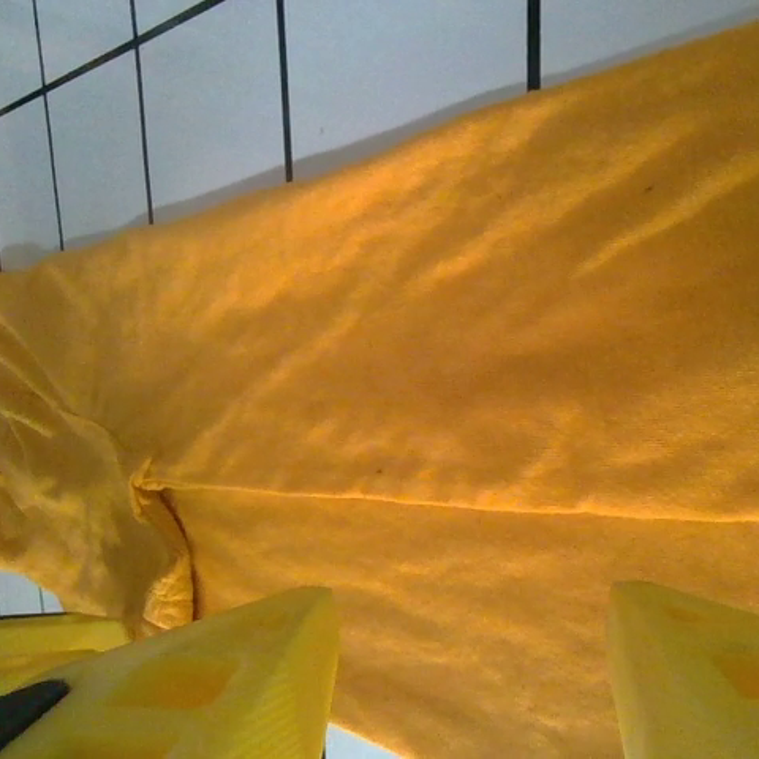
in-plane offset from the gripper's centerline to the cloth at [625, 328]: right: 3.7 centimetres and up: 1.9 centimetres
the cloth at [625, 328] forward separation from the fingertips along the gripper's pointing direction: 7.1 centimetres
